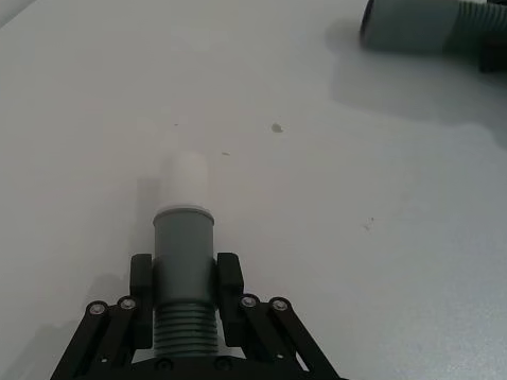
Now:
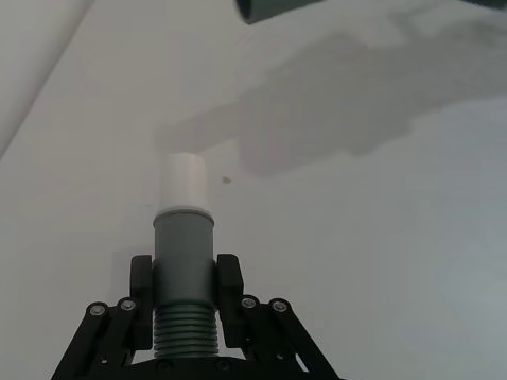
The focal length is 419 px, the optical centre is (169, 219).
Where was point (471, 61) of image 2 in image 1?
out of view
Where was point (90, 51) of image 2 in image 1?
out of view
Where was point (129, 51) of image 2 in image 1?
out of view
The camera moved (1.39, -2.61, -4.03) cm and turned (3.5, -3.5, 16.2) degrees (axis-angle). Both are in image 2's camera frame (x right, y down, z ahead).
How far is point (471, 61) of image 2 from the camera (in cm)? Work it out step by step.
Match in image 1: out of view, so can't triangulate
Depth by eye ≈ 26.1 cm
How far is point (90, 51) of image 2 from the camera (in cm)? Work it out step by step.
Match in image 1: out of view, so can't triangulate
Depth by eye ≈ 28.1 cm
